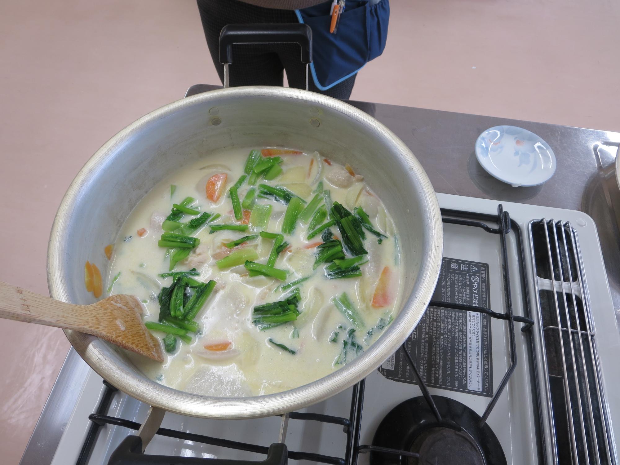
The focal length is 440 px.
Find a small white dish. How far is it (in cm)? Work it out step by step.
Location: (515, 155)
Endpoints: (475, 140), (555, 171)
Size in the image = √((555 - 475)² + (171 - 140)²) = 86 px
Actual size ≈ 10.1 cm
Distance from the camera = focal length · actual size / size in the image = 440 · 10.1 / 86 = 51.7 cm
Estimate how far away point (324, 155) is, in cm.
50.7
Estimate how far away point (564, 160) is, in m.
0.530
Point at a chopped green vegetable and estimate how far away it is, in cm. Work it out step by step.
Location: (349, 229)
Endpoints: (335, 202), (361, 254)
Size in the image = √((361 - 335)² + (254 - 202)²) = 58 px
Actual size ≈ 6.1 cm
Distance from the camera = focal length · actual size / size in the image = 440 · 6.1 / 58 = 46.3 cm
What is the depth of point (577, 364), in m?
0.383
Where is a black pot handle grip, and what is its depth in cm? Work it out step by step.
Location: (265, 37)
Endpoints: (219, 39), (311, 36)
Size in the image = √((311 - 219)² + (39 - 36)²) = 92 px
Actual size ≈ 8.5 cm
Distance from the camera = focal length · actual size / size in the image = 440 · 8.5 / 92 = 40.7 cm
